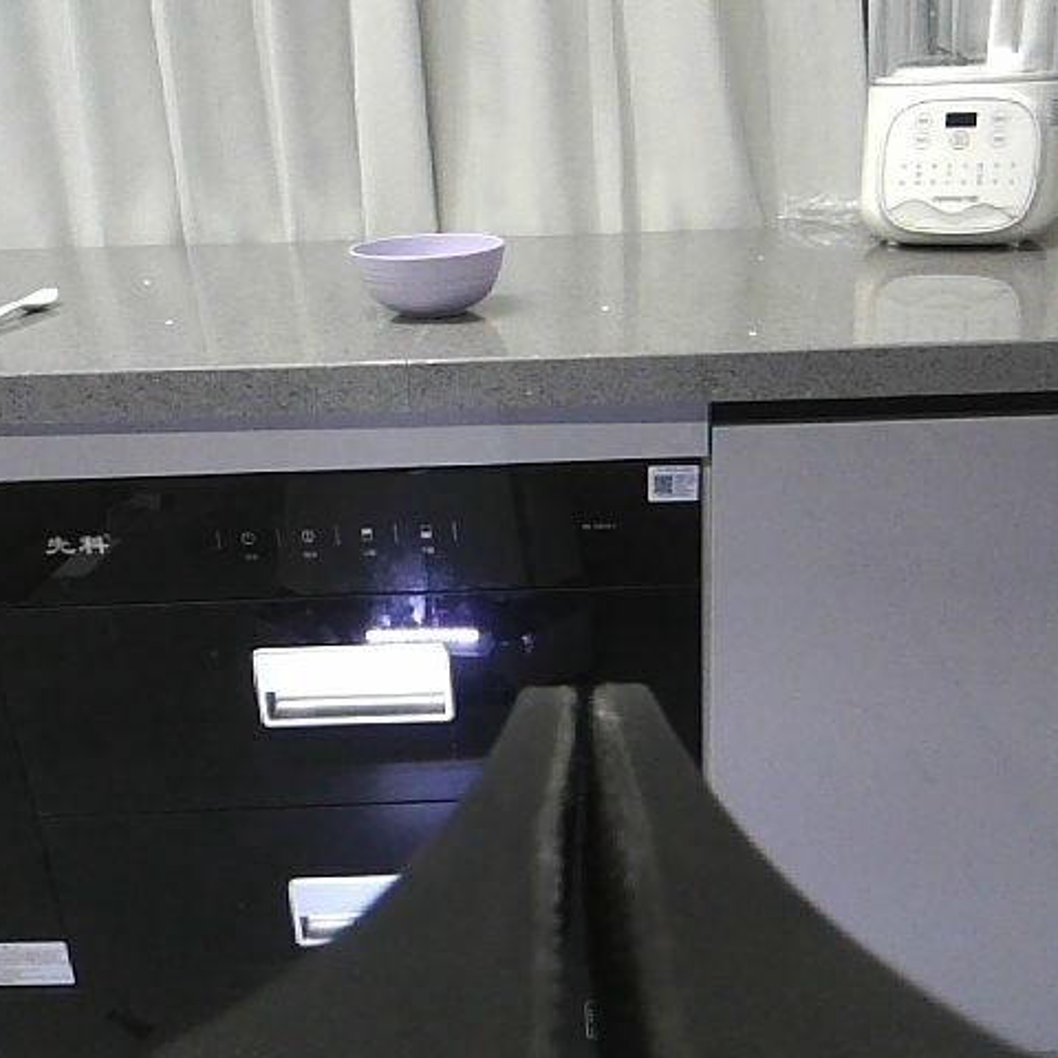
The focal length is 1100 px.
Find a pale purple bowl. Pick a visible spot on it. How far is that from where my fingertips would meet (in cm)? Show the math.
Where the fingertips would meet: pixel (587, 772), depth ≈ 12.0 cm
Pale purple bowl: pixel (428, 276), depth ≈ 89.5 cm
Forward = object depth - fingertip depth = 89.5 - 12.0 = 77.5 cm
Right of the fingertips ≈ -12.8 cm
Down from the fingertips ≈ -21.0 cm
Distance = √(forward² + right² + down²) = √(77.5² + (-12.8)² + (-21.0)²) = 81.3 cm
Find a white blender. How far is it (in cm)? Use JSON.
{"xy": [968, 76], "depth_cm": 110.1}
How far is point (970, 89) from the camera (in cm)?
109.4
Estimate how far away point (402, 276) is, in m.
0.897
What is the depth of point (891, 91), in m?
1.139
